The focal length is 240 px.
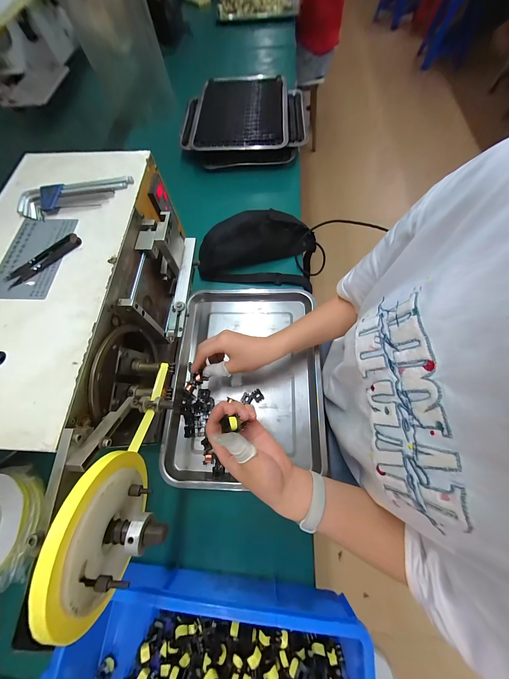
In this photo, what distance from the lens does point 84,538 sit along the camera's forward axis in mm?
174

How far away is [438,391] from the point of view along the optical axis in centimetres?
21.2

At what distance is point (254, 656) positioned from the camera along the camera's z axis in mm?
284

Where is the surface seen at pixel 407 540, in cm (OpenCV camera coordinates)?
(18.5, 24.2, 28.4)

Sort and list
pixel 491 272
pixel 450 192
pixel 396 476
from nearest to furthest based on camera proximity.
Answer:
1. pixel 491 272
2. pixel 450 192
3. pixel 396 476

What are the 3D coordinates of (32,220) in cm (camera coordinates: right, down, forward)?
(-30.9, -16.6, 32.7)

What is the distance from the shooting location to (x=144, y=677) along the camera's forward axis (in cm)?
31.8

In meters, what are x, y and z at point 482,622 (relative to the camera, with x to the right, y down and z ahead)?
(0.203, 0.252, 0.210)

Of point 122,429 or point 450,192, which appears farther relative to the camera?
point 122,429

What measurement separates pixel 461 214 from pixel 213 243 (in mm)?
447

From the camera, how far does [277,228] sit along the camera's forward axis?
0.555 meters

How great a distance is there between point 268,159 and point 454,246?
65.6cm

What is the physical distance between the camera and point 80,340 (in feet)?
0.852

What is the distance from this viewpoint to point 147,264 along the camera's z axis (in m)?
0.373

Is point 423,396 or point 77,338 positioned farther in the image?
point 77,338

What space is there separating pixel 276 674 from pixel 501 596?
268mm

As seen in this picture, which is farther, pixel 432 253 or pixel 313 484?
pixel 313 484

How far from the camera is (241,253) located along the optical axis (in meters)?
0.561

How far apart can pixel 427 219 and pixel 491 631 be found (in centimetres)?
37.2

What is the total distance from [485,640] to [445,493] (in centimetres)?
14.7

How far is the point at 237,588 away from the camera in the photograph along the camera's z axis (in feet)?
1.098

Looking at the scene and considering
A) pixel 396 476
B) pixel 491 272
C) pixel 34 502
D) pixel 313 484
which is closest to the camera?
pixel 491 272

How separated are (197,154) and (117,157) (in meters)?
0.409
